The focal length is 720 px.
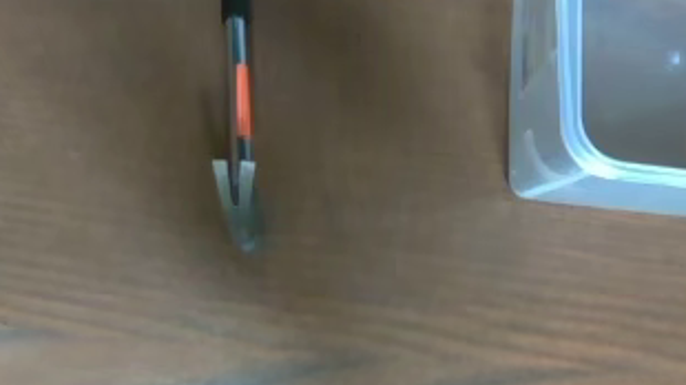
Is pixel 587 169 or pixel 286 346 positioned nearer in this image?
pixel 587 169

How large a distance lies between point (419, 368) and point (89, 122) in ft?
0.628

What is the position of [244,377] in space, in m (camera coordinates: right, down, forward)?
(-0.045, 0.084, 0.319)

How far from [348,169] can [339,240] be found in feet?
0.113

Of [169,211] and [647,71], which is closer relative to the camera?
[169,211]

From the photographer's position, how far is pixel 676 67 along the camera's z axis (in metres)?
0.377

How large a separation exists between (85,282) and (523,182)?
206 millimetres

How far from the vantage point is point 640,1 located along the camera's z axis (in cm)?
38.3

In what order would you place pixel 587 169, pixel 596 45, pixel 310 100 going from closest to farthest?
pixel 587 169, pixel 310 100, pixel 596 45

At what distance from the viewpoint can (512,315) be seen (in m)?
0.339

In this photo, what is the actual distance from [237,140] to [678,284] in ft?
0.733

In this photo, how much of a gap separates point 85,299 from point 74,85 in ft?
0.331

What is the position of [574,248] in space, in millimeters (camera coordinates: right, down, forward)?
(112, 28, 349)

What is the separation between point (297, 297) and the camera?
1.082ft

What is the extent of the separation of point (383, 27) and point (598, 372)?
0.197 meters

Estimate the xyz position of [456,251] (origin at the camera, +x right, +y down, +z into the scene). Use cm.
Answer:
(5.4, 2.8, 34.3)

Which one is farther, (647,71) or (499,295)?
(647,71)

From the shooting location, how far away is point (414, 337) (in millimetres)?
331

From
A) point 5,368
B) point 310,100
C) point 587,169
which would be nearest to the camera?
point 587,169

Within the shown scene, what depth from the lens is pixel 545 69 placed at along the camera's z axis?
0.292 metres

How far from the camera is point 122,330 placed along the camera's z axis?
0.318 meters

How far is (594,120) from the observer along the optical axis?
0.365 metres

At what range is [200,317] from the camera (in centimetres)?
32.3
